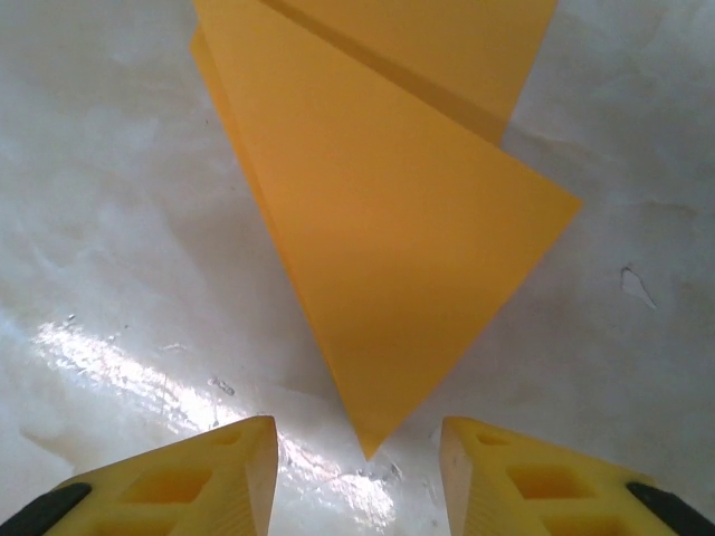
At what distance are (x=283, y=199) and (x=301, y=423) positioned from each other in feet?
0.234

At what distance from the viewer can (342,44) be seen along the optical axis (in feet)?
0.436

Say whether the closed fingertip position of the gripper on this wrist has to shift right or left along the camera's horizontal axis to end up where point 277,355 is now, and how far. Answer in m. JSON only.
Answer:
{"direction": "left", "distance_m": 0.025}

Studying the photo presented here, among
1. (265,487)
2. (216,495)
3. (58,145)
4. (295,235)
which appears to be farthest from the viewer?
(58,145)

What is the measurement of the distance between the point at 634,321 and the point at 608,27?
93mm

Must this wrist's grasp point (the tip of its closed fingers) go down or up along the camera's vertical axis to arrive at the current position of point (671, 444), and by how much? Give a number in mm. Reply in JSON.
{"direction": "down", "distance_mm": 21}

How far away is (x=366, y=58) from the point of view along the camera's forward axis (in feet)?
0.438

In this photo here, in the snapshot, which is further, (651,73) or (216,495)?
(651,73)

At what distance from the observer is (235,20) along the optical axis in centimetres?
10.1

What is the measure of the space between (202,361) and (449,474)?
3.24 inches

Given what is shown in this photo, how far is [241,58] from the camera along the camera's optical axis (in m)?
0.102

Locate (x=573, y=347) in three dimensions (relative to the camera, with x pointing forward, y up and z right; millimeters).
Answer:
(139, -24, 69)

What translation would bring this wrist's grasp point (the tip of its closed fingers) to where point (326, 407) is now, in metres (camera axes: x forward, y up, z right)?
(0.044, -0.007, -0.010)

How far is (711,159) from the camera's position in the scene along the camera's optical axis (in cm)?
13.8

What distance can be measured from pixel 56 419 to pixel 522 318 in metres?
0.148

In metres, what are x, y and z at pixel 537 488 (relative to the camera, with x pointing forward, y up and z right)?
(0.072, -0.036, 0.030)

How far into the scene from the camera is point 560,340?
0.455 feet

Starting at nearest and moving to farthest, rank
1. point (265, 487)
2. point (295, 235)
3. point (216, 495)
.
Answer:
point (216, 495) < point (265, 487) < point (295, 235)

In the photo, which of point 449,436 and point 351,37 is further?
point 351,37

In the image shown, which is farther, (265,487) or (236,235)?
(236,235)

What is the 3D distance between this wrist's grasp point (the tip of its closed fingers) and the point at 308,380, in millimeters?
46

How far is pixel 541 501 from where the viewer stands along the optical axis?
60 mm

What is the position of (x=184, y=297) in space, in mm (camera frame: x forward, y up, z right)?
(134, -8, -53)

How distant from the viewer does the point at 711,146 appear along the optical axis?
0.138 metres

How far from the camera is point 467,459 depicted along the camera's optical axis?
0.074 m

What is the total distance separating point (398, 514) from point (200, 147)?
5.11 inches
